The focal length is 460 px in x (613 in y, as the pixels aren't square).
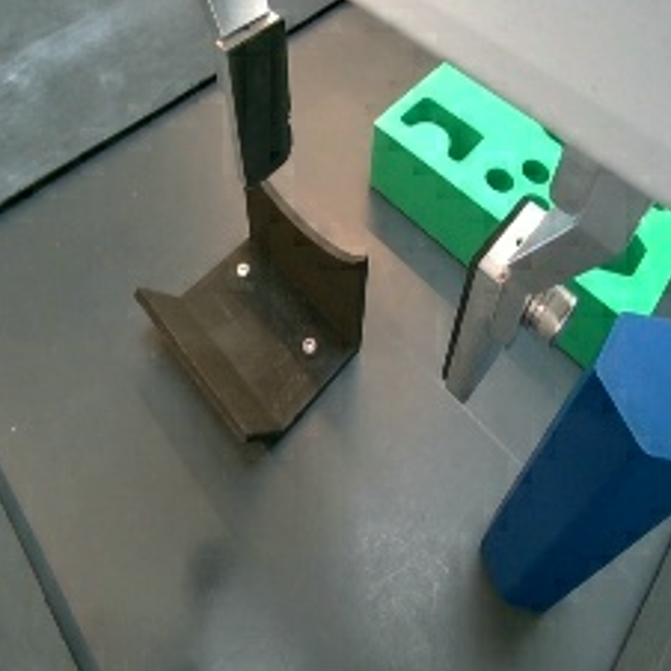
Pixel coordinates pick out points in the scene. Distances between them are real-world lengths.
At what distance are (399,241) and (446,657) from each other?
0.240 meters

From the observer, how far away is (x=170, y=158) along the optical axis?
1.435 feet

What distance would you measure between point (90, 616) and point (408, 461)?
0.202 meters

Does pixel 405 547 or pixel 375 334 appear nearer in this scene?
pixel 405 547

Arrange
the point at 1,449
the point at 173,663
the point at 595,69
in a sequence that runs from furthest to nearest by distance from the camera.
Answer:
the point at 1,449
the point at 173,663
the point at 595,69

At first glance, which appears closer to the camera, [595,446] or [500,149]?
[595,446]

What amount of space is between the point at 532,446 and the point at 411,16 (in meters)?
0.278

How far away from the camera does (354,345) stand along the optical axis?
13.25 inches

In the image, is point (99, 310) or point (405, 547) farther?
point (99, 310)

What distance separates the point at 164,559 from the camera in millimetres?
275

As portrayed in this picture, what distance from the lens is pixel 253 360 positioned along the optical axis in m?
0.331

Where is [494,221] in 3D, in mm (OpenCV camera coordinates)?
(117, -63, 341)

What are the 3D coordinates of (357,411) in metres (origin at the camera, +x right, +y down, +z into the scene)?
(0.015, 0.039, 0.322)

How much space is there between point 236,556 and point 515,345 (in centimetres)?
22.9

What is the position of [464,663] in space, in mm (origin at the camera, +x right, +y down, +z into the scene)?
(71, 136, 253)

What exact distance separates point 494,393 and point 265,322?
170 millimetres

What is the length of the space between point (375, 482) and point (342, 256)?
0.111m

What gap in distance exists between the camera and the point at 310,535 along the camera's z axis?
0.929 ft

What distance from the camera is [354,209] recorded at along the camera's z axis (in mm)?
412

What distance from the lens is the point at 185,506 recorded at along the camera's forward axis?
289 mm

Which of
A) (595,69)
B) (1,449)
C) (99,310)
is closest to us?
(595,69)

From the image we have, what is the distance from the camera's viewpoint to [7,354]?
0.337 meters

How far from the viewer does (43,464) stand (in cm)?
30.0
